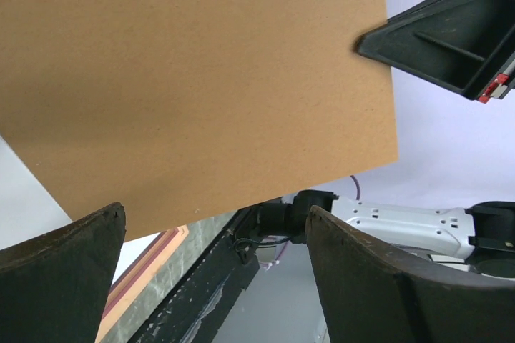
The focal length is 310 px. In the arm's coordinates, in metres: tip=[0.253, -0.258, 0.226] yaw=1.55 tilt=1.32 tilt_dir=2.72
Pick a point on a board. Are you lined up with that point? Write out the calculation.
Board: pixel (175, 107)
Going straight down, the gripper lands at: (17, 220)
Error right in the picture ≈ 0.038 m
Error up in the picture ≈ 0.084 m
Picture right, in the arm's axes = (cos(yaw), sin(yaw)) = (cos(1.55), sin(1.55)) = (0.021, 1.000)
Picture up, in the arm's axes = (-sin(yaw), cos(yaw)) = (-1.000, 0.021)
Move = error right * picture right + error up * picture up = 0.038 * (0.021, 1.000) + 0.084 * (-1.000, 0.021) = (-0.083, 0.040) m
Target = tip + move = (0.253, -0.258) + (-0.083, 0.040) = (0.170, -0.218) m
Distance to move = sqrt((-0.083)^2 + 0.040^2) = 0.092 m
Lined up (within 0.02 m)? 0.092 >= 0.02, so no
